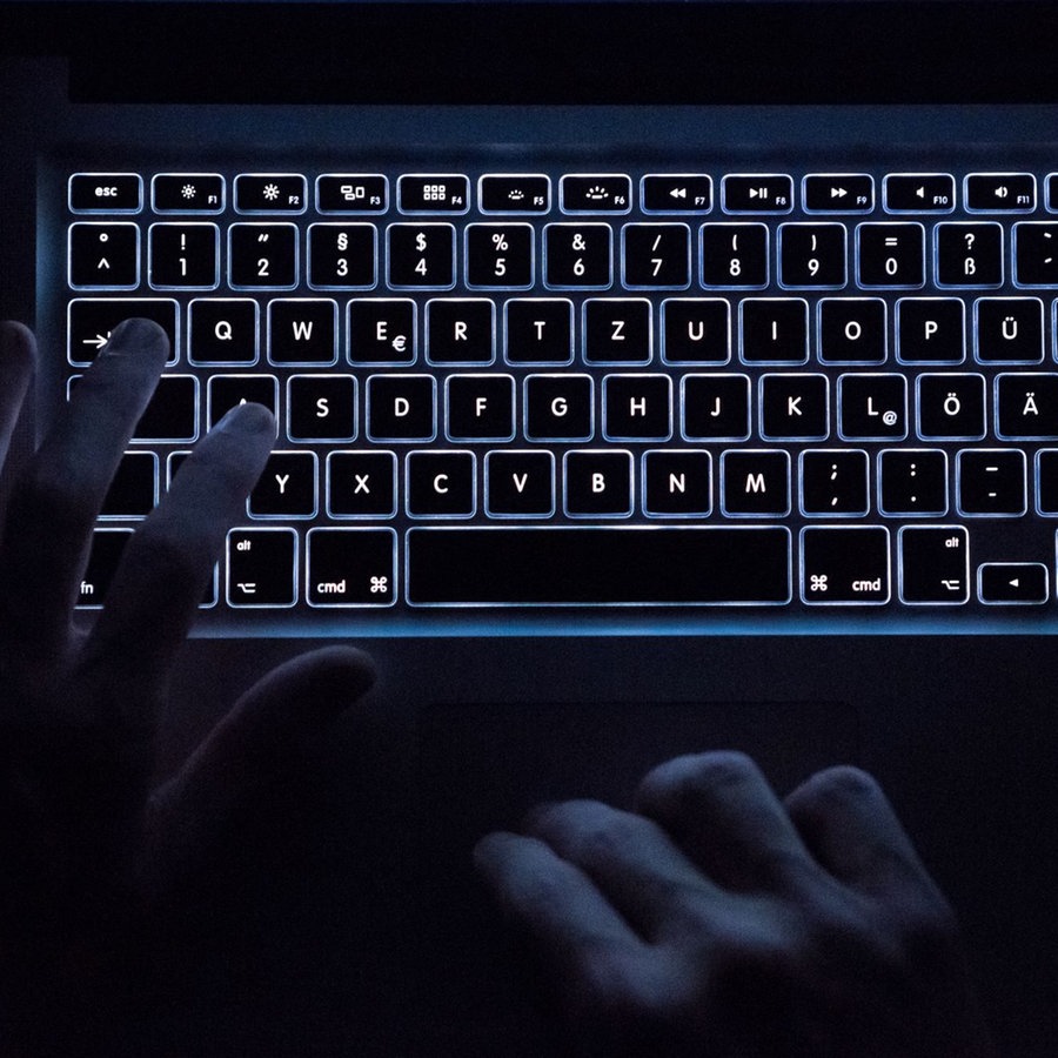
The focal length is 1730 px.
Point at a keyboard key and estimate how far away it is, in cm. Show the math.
Location: (597, 566)
Opposite edges: (410, 566), (788, 566)
Size in pixels = 788 - 410 = 378 px
Real size: about 9.1 cm
Distance from the camera = focal length * real size / size in pixels = 1730 * 9.1 / 378 = 41.6 cm
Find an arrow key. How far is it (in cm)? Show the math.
Location: (1012, 583)
Opposite edges: (977, 582), (1046, 584)
Size in pixels = sqrt((1046 - 977)^2 + (584 - 582)^2) = 69 px
Real size: about 1.7 cm
Distance from the camera = focal length * real size / size in pixels = 1730 * 1.7 / 69 = 42.6 cm
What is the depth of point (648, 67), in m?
0.43
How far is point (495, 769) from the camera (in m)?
0.42
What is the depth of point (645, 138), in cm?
42.3
